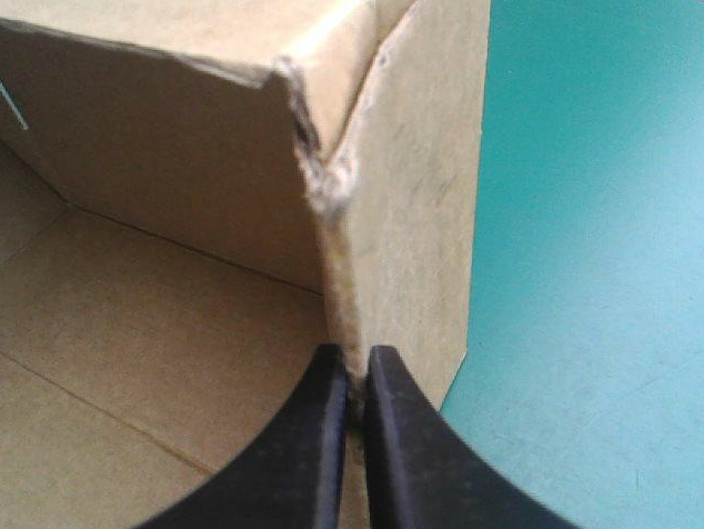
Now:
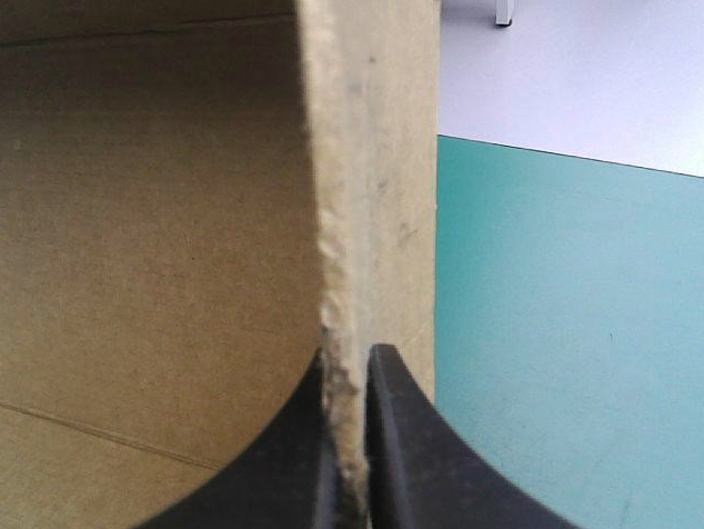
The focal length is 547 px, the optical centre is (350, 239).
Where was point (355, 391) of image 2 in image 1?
moved
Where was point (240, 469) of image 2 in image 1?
on the gripper
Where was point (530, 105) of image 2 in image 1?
out of view
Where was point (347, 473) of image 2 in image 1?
moved
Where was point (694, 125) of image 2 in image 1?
out of view
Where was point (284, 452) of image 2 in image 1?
on the gripper
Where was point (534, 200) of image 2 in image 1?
out of view
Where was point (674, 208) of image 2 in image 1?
out of view
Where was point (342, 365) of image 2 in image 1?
moved
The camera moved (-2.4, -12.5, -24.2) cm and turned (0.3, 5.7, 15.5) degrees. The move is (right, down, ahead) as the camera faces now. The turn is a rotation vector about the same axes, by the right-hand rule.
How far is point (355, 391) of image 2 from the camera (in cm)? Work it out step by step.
In image 1: it moved, so can't triangulate
Depth ≈ 9.6 cm
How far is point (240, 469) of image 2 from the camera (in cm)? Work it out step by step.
In image 1: it moves with the camera, so can't triangulate
Depth ≈ 7.2 cm
